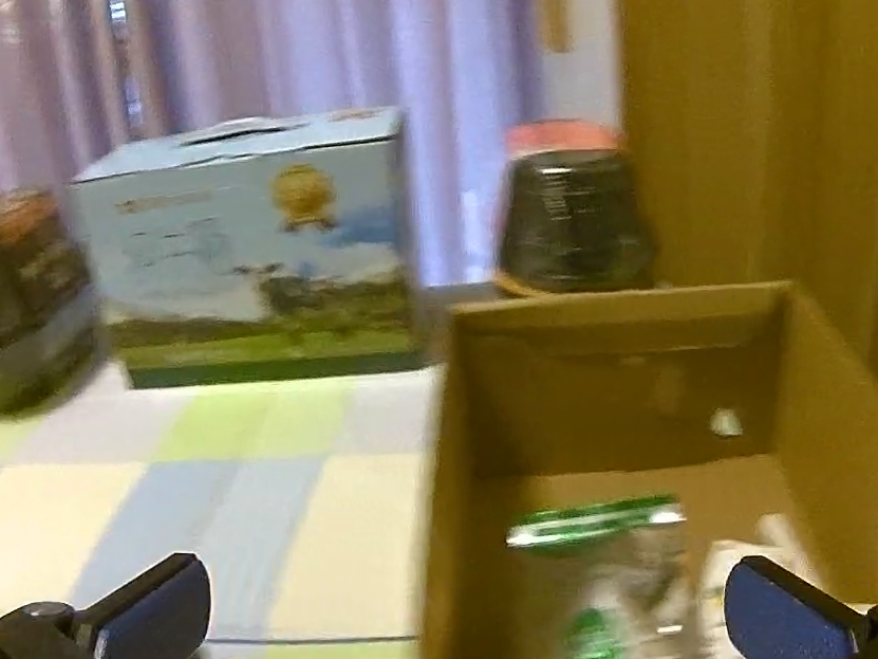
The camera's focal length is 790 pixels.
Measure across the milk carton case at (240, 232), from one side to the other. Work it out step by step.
True size ≈ 22.5 cm
Opposite edges: (231, 121), (253, 377)
Size in the image = √((253 − 231)² + (377 − 121)²) = 257 px
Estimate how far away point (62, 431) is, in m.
0.640
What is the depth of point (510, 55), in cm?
144.4
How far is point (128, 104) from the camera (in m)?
1.470
